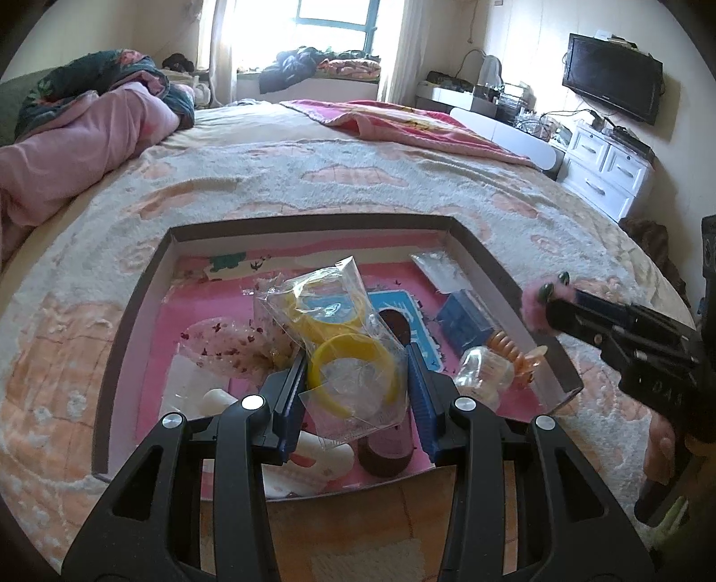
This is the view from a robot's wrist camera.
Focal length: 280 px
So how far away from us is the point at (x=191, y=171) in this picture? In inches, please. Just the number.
16.4
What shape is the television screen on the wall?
The television screen is rectangular.
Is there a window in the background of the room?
Yes, there is a bright window at the back of the room.
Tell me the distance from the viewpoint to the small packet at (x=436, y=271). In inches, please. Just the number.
9.7
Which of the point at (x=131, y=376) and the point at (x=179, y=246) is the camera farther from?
point at (x=179, y=246)
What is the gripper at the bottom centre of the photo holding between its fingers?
It is holding a clear plastic bag with yellow ring-shaped items inside.
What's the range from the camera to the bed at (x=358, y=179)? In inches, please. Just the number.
17.0
